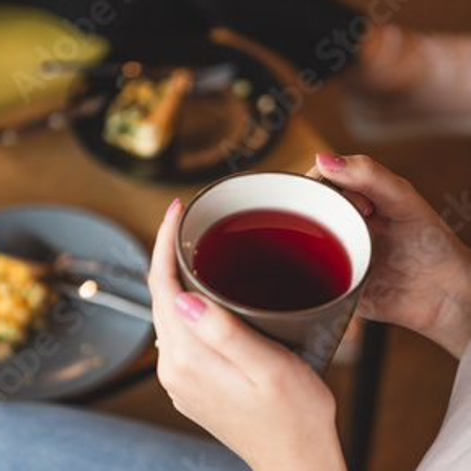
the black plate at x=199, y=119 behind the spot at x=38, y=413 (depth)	19.2 cm
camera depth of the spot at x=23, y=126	94.9 cm
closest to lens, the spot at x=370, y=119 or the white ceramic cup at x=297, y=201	the white ceramic cup at x=297, y=201
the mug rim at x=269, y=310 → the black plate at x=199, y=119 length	41.9 cm
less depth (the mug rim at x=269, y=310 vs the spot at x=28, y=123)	the mug rim at x=269, y=310
